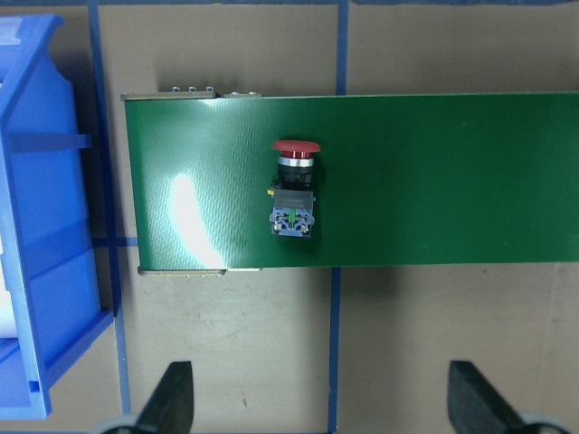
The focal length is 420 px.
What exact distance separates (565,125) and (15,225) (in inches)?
17.51

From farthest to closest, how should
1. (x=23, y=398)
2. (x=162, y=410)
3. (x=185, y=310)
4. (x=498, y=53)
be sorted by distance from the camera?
(x=185, y=310)
(x=498, y=53)
(x=23, y=398)
(x=162, y=410)

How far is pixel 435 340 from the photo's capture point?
0.470 meters

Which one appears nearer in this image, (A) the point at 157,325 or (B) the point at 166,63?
(B) the point at 166,63

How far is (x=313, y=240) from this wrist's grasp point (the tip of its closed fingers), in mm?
220

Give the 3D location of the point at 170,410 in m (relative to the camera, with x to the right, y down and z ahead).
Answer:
(-0.034, 0.054, 0.118)

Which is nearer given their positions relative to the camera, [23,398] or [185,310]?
[23,398]

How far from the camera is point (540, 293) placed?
1.508 feet

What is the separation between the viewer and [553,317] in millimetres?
465

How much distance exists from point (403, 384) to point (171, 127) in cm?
37.5

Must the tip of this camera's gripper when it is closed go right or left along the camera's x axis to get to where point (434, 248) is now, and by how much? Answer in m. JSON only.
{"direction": "right", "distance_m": 0.116}

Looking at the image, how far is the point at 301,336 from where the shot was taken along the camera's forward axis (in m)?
0.470

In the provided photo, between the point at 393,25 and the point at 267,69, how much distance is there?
12.8 centimetres

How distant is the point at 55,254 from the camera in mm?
373

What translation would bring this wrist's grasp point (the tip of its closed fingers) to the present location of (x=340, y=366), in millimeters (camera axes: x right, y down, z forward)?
(43, 111, 316)

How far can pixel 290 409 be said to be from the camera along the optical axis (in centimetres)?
48.8

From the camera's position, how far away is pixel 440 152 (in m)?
0.361

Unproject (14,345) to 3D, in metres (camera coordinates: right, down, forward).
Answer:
(-0.284, 0.130, 0.426)

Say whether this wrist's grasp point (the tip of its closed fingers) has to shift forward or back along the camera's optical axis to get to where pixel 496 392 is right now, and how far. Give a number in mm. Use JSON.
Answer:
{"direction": "back", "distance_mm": 38}

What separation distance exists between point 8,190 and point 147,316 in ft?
0.708

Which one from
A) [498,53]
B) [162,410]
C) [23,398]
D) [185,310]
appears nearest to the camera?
[162,410]

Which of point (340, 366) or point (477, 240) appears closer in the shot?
point (477, 240)

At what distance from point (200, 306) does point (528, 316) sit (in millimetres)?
364

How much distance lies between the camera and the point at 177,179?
367mm

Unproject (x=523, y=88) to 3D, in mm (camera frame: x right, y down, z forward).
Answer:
(230, -130, 416)

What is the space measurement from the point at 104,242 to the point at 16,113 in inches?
6.72

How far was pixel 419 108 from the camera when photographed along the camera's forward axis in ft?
1.158
